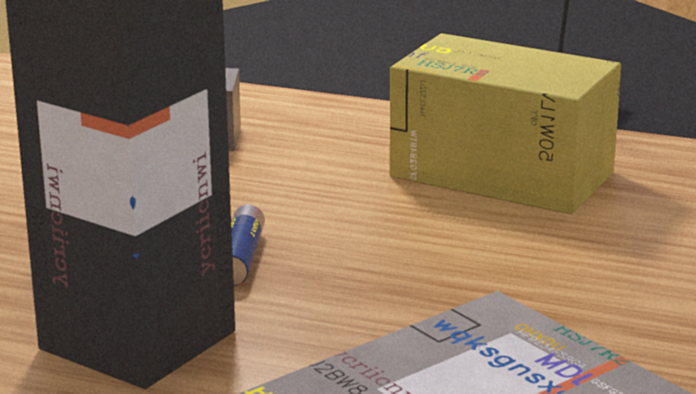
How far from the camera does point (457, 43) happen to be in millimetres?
1018

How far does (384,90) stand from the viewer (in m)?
1.147

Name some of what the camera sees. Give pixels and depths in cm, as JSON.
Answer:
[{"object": "battery", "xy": [245, 239], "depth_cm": 89.3}]

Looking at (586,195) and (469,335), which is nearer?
(469,335)

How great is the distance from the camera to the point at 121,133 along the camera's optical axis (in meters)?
0.731

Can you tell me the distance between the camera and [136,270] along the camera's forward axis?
2.483 feet

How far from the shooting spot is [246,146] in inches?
41.57

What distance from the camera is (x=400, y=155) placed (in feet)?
3.282

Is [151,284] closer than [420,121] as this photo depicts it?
Yes

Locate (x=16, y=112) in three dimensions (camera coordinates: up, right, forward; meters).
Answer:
(0.039, -0.153, 0.767)

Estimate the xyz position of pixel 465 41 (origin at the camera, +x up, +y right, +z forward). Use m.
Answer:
(0.096, 0.073, 1.021)

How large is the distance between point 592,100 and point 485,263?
0.399 feet

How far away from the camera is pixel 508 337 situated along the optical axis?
0.785 m

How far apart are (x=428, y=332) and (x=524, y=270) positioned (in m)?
0.122

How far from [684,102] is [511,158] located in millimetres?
212

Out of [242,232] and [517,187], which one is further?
[517,187]

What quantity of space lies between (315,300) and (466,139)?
165 millimetres

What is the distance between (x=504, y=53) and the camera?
1000 millimetres
